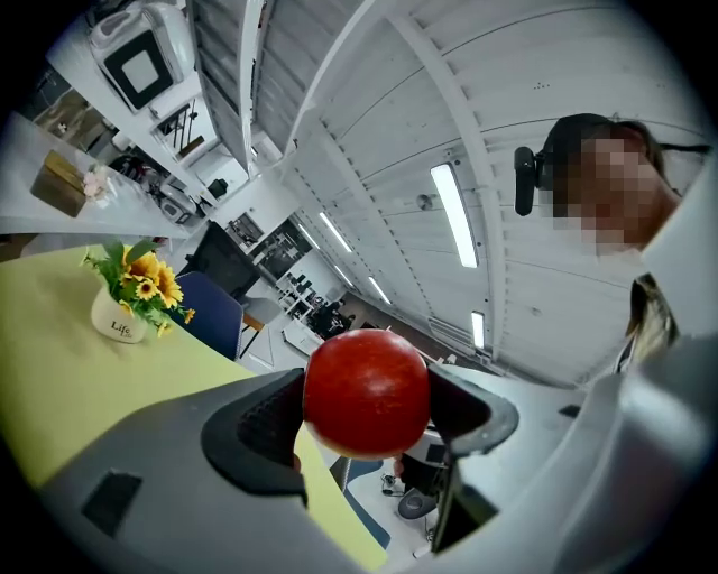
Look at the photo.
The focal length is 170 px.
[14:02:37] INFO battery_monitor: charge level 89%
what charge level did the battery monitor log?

89%

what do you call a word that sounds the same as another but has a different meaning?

it's called a homophone.

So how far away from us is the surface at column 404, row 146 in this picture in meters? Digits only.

1.58

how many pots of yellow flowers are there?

just one

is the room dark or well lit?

it's well lit, with bright strip lights on the ceiling.

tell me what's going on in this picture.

a gripper is holding a round red object in a bright indoor workspace, with a person on the right and a pot of yellow flowers on a table to the left.

